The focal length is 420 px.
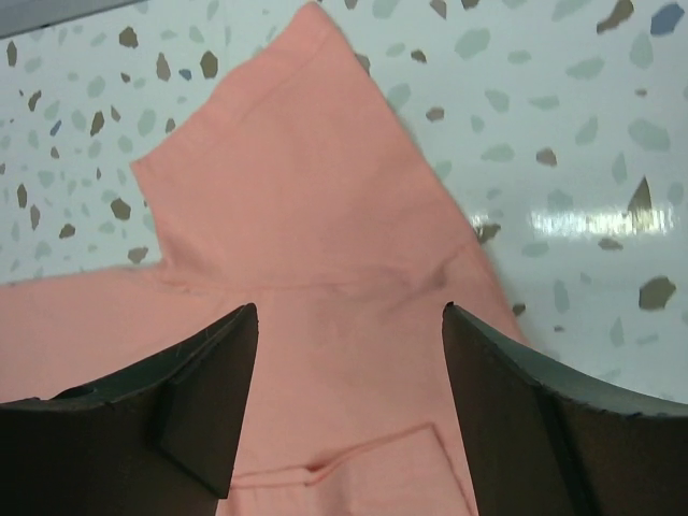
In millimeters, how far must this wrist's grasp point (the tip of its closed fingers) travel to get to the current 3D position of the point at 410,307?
113

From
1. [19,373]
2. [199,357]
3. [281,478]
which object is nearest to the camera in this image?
[199,357]

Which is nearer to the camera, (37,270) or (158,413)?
(158,413)

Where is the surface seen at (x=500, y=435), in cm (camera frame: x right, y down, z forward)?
(3.2, 3.7, 9.2)

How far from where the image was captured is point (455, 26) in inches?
9.29

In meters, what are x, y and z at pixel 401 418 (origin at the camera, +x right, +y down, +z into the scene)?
(0.030, 0.096, 0.263)

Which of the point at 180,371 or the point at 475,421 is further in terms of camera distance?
the point at 475,421

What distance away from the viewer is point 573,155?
0.22 m

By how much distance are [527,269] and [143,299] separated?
0.899 feet

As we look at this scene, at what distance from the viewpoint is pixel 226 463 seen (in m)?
0.11

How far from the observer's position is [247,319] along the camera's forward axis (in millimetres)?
133

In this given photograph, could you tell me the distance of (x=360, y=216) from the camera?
262 millimetres

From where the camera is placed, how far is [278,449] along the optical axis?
29.3cm

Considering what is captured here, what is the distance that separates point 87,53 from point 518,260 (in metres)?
0.35

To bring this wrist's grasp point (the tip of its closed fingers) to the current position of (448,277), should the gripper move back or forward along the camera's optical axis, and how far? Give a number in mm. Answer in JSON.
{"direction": "forward", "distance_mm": 98}

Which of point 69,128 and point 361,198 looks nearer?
point 361,198

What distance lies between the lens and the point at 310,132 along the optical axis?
268 millimetres

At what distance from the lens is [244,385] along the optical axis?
12.9 cm

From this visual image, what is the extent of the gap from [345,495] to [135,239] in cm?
24.0

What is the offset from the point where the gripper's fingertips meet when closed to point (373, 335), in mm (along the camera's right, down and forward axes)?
(15, 27, 116)

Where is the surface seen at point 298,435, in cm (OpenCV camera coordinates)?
(-3.7, 11.7, 28.7)

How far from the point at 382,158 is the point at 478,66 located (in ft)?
0.24

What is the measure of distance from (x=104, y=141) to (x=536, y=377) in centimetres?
35.4

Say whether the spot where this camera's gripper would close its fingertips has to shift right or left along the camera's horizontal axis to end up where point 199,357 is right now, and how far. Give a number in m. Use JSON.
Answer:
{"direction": "left", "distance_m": 0.033}

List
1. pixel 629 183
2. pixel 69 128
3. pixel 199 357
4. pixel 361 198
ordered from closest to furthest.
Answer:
pixel 199 357, pixel 629 183, pixel 361 198, pixel 69 128

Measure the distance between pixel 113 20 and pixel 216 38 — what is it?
0.10 m

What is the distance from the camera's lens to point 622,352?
0.22 meters
